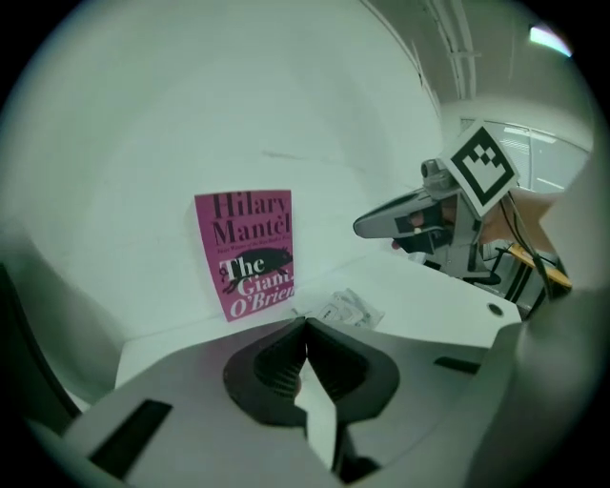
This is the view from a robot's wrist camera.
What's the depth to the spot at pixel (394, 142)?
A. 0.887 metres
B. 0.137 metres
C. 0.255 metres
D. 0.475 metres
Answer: D.
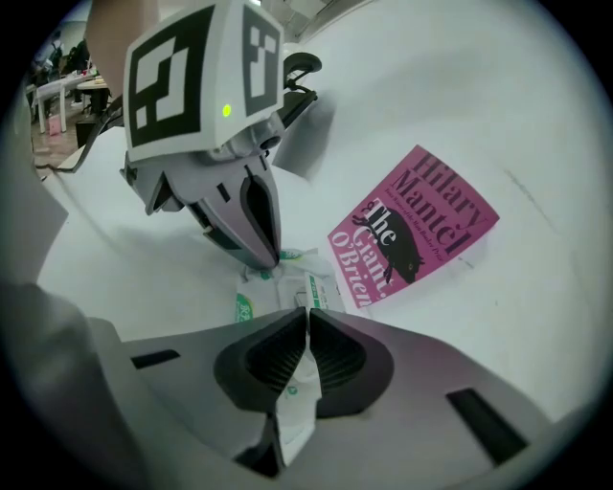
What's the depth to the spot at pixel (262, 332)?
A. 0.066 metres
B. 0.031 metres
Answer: A.
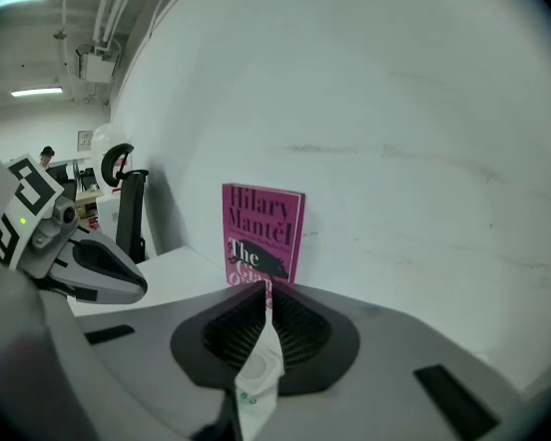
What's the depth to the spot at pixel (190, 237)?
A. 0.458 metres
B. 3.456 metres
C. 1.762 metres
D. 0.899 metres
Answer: A.
